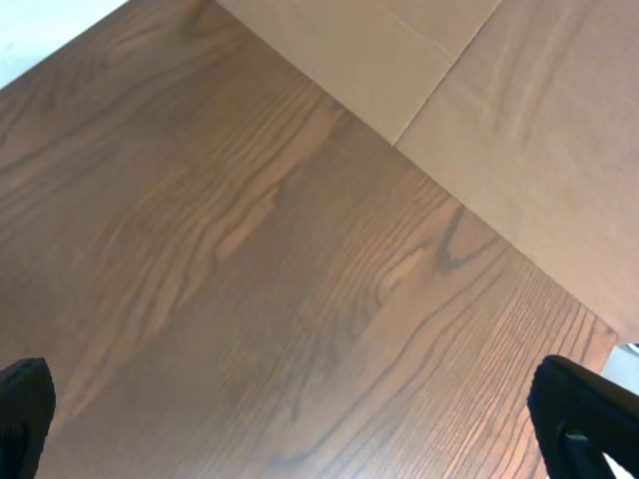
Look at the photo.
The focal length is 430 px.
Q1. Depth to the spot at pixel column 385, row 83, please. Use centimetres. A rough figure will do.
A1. roughly 52 cm

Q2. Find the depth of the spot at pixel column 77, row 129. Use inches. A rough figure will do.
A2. roughly 21 in

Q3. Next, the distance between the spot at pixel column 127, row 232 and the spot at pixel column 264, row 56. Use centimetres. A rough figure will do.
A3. roughly 31 cm

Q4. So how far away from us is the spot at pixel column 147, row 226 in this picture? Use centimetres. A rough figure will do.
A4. roughly 50 cm

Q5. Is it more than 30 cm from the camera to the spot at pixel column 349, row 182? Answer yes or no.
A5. yes

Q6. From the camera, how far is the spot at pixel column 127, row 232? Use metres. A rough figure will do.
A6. roughly 0.50 m

